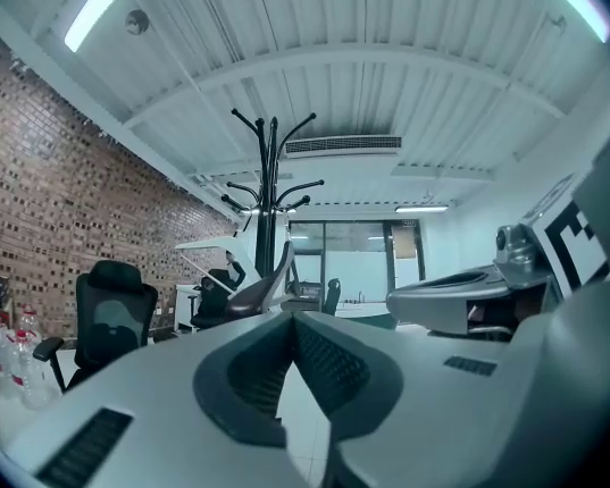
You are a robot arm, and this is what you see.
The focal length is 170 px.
need distance the surface at (185, 267) to the surface at (172, 165)
Round it. Tell me briefly.

The distance from the surface at (185, 267) to the surface at (172, 165) is 2.5 metres.

need distance the surface at (394, 218) to the surface at (350, 212)
Round it. Tell me briefly.

The distance from the surface at (394, 218) to the surface at (350, 212) is 1.8 metres.

need distance the surface at (318, 200) to the surface at (140, 314)
Round it. Tell me briefly.

The distance from the surface at (318, 200) to the surface at (140, 314) is 5.3 metres.

From where the camera sits, does the surface at (172, 165) lie nearer than the surface at (350, 212)? Reply YES or NO.

YES.

In this picture, how far from the camera is the surface at (185, 267)? Round it. Tell me briefly.

Measured from the camera, the surface at (185, 267) is 3.8 metres away.

Tell me the depth offset from the surface at (140, 314) to the surface at (394, 218). Round it. Tell me briefly.

Measured from the camera, the surface at (394, 218) sits behind the surface at (140, 314) by 5.0 metres.

